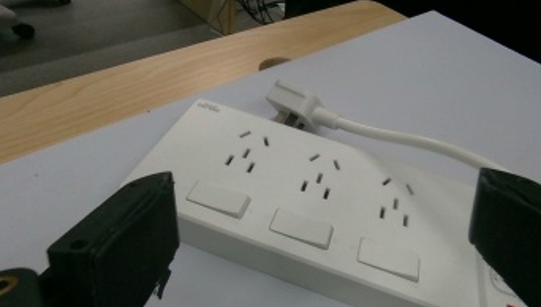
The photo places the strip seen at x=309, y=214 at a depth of 17.3 cm.
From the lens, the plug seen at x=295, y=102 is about 22.3 cm away.
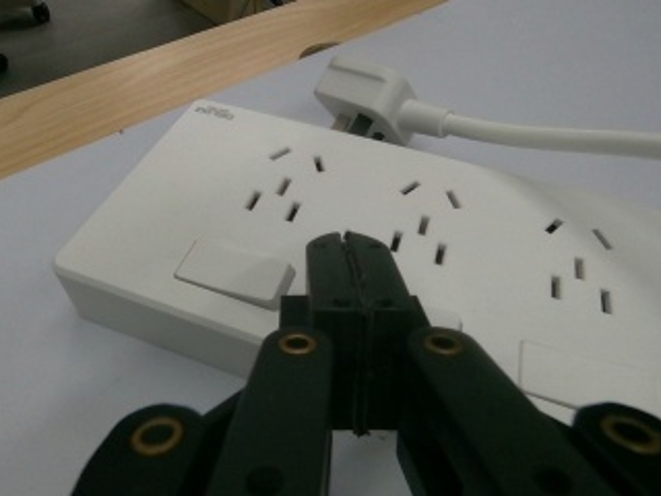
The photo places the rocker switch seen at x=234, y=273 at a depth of 11.4 cm.
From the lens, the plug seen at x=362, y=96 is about 16.3 cm away.
